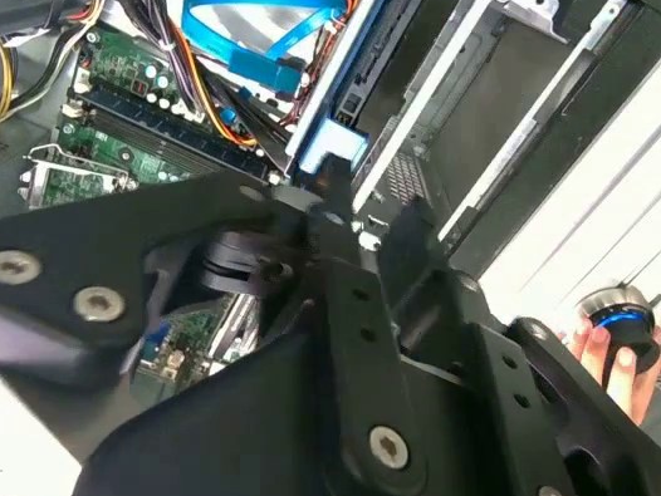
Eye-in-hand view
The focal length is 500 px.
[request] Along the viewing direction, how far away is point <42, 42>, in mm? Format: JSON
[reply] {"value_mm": 337}
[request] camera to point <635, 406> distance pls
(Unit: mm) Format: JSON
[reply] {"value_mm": 442}
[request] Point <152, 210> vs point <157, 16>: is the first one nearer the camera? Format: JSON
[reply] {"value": true}
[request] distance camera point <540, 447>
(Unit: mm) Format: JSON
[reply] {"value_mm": 76}
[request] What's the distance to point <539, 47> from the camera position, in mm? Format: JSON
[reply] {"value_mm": 250}
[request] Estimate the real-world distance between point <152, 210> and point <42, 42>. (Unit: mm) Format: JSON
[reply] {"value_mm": 326}
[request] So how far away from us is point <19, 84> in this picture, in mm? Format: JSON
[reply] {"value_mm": 349}
